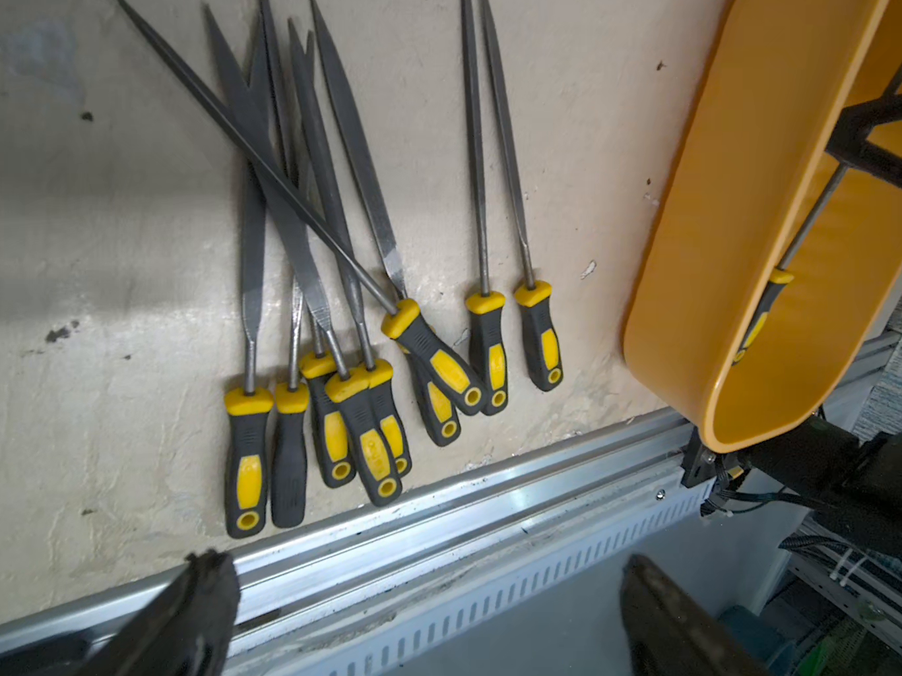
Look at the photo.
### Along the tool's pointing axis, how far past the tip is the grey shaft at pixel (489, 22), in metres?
0.124 m.

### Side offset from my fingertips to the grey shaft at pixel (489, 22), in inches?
Right by 0.8 in.

